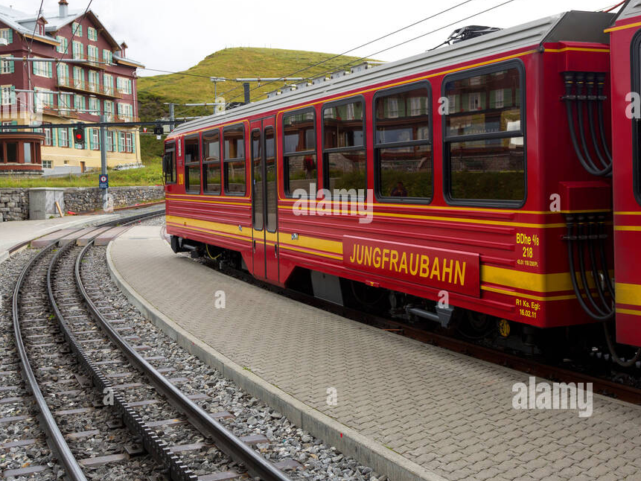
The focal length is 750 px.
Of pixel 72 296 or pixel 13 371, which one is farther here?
pixel 72 296

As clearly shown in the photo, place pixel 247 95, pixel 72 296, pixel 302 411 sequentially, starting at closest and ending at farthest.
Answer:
pixel 302 411, pixel 72 296, pixel 247 95

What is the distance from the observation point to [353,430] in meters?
5.81

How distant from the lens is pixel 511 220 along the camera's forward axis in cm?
696

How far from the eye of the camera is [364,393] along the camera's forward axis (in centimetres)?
687

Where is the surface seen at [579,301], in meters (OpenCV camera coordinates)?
(2.29, 0.54, 6.60)

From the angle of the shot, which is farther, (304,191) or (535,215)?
(304,191)

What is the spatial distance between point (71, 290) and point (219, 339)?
22.0 ft

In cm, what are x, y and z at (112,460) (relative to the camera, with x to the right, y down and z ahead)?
(-167, 177, 607)

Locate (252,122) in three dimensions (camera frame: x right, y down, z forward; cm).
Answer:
(-119, -206, 1310)

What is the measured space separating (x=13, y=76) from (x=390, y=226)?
56682 millimetres

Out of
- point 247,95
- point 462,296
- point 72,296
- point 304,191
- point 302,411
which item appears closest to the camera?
point 302,411

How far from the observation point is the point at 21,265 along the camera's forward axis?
64.3ft

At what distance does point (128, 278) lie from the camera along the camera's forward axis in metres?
15.4

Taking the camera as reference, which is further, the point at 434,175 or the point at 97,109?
the point at 97,109

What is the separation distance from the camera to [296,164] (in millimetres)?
11434

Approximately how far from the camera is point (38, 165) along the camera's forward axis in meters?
55.2

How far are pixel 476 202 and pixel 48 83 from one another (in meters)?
60.3

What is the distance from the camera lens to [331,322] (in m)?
10.2

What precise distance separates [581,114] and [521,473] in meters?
3.38

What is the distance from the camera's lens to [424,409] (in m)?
6.33

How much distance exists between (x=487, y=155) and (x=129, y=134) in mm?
67382

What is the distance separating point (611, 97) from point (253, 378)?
416 centimetres
